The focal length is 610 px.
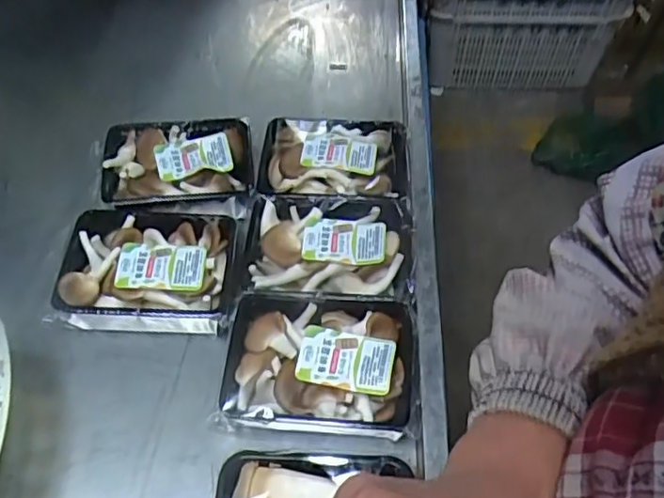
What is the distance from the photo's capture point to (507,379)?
1.050ft

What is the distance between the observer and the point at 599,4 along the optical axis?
5.923ft

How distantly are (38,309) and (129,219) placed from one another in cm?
13.8

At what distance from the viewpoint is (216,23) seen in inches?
37.55

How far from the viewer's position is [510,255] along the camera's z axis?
4.979 feet

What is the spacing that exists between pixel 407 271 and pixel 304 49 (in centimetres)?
44.4

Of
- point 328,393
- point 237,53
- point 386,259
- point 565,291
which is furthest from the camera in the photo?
point 237,53

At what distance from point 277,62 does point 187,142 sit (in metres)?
0.223

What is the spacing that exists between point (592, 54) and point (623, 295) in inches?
75.19

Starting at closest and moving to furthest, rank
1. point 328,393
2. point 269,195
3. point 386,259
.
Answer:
point 328,393
point 386,259
point 269,195

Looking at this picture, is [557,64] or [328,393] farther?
[557,64]

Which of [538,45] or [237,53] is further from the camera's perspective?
[538,45]

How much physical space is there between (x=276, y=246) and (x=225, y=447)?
0.194m

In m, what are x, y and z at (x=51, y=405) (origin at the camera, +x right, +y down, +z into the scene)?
(-0.264, 0.147, 0.575)

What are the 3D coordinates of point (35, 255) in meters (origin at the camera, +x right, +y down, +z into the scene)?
(-0.333, 0.007, 0.687)

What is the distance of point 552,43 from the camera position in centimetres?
187.8

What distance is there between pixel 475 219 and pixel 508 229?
88 mm

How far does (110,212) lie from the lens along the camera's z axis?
2.085ft

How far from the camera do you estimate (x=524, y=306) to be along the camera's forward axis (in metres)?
0.351

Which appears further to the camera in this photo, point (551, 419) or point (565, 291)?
point (565, 291)

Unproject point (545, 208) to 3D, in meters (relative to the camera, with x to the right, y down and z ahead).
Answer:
(0.559, -0.107, 1.606)

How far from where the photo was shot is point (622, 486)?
0.778 feet

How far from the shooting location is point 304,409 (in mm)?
521
